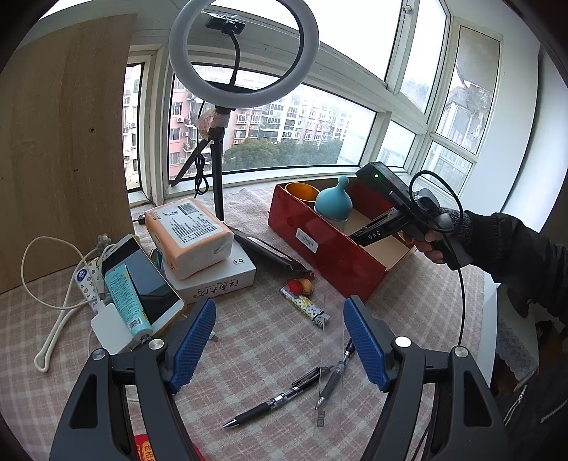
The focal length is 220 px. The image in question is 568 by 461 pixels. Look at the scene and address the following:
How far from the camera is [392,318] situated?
1.001 feet

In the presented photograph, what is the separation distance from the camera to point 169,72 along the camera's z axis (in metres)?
0.268

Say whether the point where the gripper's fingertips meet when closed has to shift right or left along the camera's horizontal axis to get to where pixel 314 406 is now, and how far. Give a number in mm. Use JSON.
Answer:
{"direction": "right", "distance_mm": 38}

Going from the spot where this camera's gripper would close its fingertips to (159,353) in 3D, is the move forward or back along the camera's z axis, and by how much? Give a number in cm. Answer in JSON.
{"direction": "back", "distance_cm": 6.4}

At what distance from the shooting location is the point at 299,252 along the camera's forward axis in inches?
15.05

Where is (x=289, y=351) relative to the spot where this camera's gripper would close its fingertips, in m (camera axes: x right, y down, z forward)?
(0.011, 0.101, 0.108)

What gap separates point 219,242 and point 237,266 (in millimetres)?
47

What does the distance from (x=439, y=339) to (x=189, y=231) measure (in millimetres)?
435

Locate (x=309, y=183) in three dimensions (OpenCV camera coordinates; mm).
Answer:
(63, -118, 448)

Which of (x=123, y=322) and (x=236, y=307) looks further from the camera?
(x=236, y=307)

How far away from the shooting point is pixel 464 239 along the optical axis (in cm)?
22.4

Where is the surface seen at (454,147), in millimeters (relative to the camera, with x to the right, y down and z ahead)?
(1198, -632, 1032)

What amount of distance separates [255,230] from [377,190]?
23.4 centimetres

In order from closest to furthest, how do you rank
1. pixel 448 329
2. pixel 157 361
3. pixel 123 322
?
pixel 157 361 < pixel 123 322 < pixel 448 329

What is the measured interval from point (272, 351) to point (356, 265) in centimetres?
16.3

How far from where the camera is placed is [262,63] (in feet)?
1.176

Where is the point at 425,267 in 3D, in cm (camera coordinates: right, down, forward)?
(35.2, 6.8, 44.0)

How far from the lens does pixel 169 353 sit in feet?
0.220

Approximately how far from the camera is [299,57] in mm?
282

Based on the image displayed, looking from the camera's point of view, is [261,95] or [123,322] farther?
[261,95]

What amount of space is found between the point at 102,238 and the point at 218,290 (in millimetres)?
195

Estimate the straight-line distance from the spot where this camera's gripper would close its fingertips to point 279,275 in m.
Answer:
0.207

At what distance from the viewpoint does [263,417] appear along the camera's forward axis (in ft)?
0.552

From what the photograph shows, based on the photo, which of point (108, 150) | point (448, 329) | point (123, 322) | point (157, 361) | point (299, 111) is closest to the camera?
point (157, 361)

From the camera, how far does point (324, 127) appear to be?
2.185ft

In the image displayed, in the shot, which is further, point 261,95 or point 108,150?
point 261,95

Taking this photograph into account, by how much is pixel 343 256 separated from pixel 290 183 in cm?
18.0
